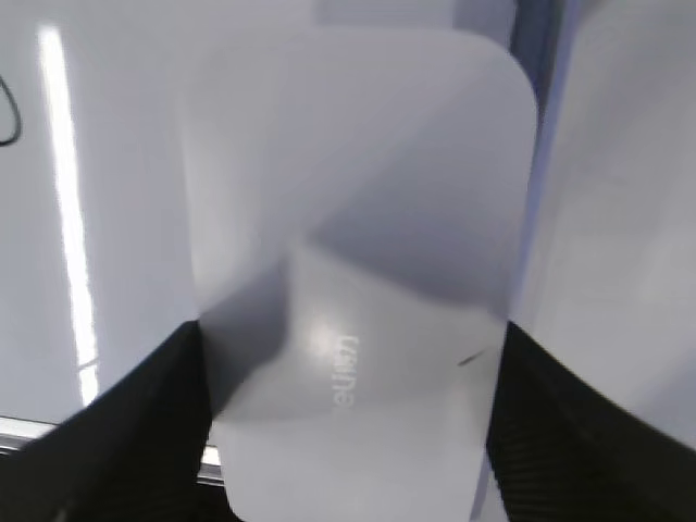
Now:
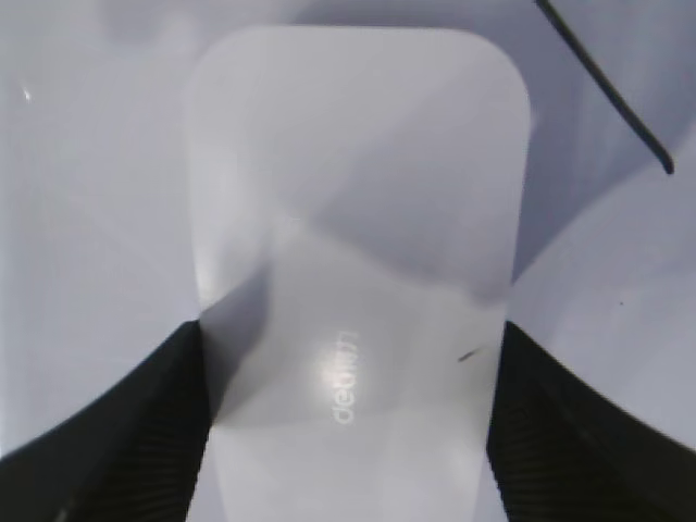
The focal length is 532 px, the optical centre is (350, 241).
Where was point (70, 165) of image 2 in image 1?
out of view
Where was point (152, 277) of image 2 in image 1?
out of view
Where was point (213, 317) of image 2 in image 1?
moved
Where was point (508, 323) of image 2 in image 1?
on the gripper
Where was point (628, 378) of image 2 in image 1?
out of view
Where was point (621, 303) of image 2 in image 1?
out of view
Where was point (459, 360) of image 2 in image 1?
moved
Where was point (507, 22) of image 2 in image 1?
out of view
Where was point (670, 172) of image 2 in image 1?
out of view
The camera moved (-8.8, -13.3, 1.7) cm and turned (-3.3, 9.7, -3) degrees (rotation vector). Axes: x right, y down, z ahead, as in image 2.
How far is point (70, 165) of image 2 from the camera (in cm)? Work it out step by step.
In image 1: out of view, so can't triangulate
Estimated depth: about 12.1 cm
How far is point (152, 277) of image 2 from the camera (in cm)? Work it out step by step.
In image 1: out of view, so can't triangulate
Estimated depth: about 13.4 cm
